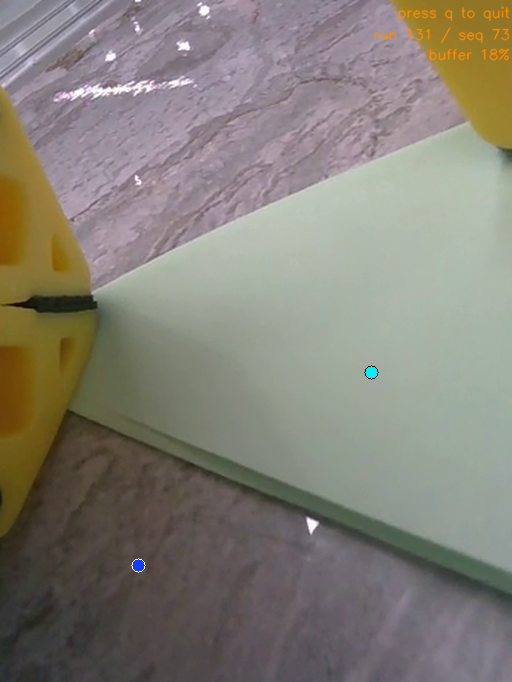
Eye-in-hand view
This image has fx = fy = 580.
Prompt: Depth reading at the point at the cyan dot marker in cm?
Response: 6.6 cm

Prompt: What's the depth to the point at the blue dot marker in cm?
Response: 6.3 cm

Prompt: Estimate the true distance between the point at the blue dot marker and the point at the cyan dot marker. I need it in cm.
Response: 3.3 cm

